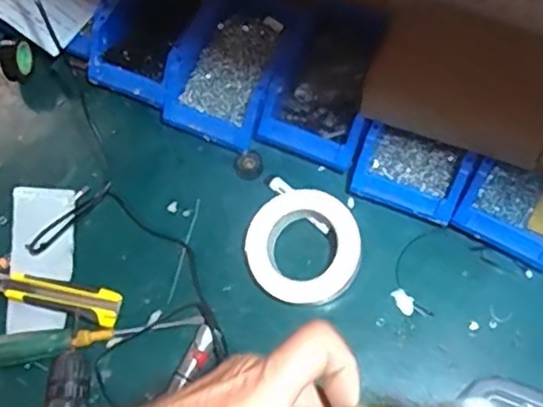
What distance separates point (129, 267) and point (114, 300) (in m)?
0.044

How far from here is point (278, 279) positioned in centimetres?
71.5

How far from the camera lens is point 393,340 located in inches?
27.30

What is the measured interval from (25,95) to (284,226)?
0.400 m

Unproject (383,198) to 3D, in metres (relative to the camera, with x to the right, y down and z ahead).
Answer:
(0.124, -0.005, 0.733)

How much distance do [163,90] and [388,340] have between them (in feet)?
1.270

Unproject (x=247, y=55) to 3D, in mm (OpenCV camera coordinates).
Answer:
(-29, -176, 785)

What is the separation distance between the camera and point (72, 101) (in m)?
0.817

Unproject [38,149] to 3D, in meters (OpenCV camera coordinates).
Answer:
(-0.285, -0.066, 0.806)

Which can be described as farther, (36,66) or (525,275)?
(36,66)

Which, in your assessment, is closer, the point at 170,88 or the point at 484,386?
the point at 484,386

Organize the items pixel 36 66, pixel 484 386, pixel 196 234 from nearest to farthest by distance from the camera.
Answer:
pixel 484 386, pixel 196 234, pixel 36 66

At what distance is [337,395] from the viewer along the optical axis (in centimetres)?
34.6

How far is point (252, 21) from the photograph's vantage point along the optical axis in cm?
81.0

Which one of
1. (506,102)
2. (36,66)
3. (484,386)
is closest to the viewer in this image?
(484,386)

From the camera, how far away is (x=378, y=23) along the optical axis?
75.0 cm

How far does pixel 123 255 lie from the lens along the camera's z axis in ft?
2.446

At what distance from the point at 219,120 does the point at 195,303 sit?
0.693ft

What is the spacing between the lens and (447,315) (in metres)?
0.695

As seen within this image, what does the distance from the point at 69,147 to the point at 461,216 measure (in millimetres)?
470

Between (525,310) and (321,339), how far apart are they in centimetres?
42.3

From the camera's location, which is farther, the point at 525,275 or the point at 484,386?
the point at 525,275

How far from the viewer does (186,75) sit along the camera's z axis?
0.777 metres
